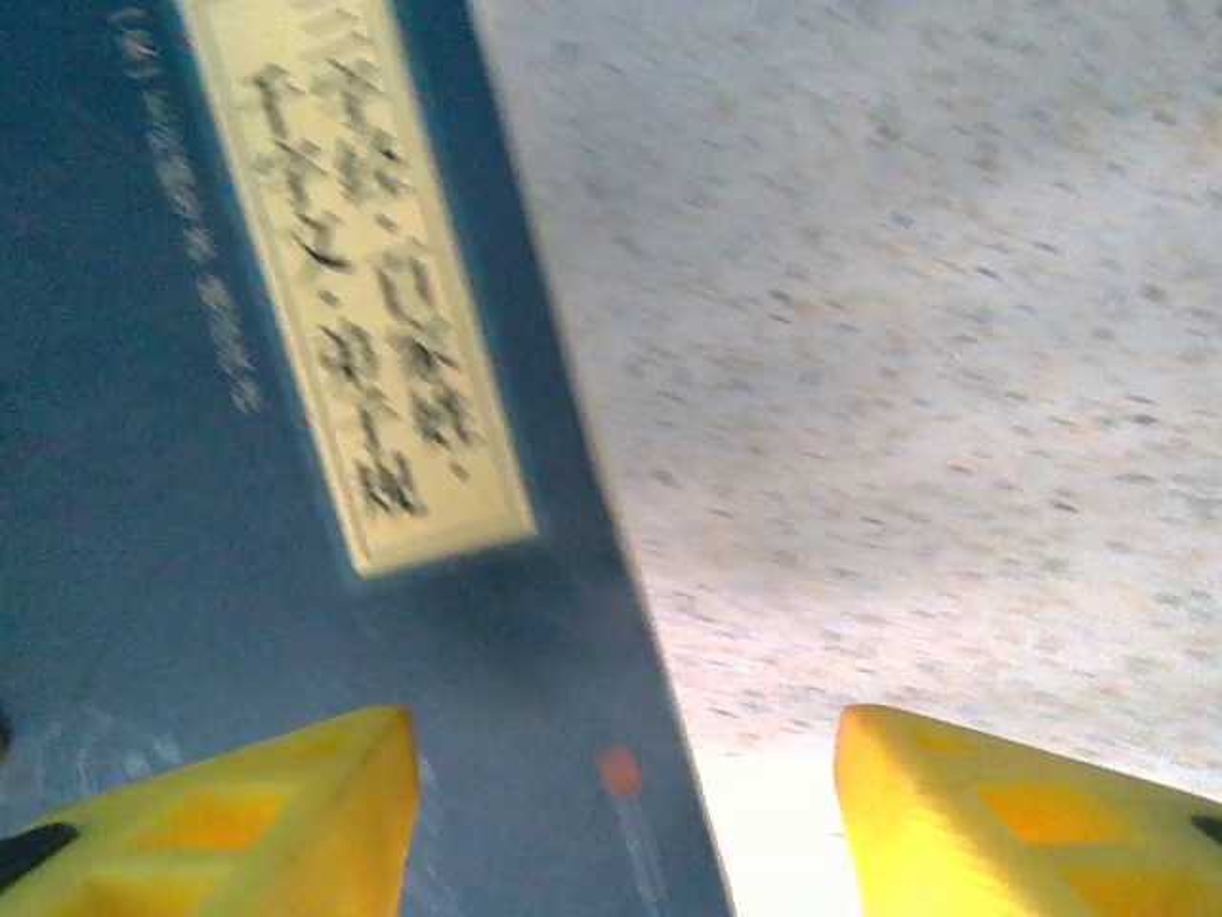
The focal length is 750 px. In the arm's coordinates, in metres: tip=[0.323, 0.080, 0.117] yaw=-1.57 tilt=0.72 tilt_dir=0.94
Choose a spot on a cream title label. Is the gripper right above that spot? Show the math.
Cream title label: pixel (354, 287)
Where the gripper would land: (881, 586)
Error right in the image ≈ -0.043 m
Error up in the image ≈ 0.060 m
Image right, in the arm's axes = (cos(yaw), sin(yaw)) = (cos(-1.57), sin(-1.57)) = (0.001, -1.000)
Image up, in the arm's axes = (-sin(yaw), cos(yaw)) = (1.000, 0.001)
Move = error right · image right + error up · image up = -0.043 · (0.001, -1.000) + 0.060 · (1.000, 0.001) = (0.060, 0.043) m
Goal = tip + move = (0.323, 0.080) + (0.060, 0.043) = (0.383, 0.123) m
Length of the move = √(0.060² + 0.043²) = 0.074 m
Lined up (within 0.02 m)? 0.074 ≥ 0.02, so no
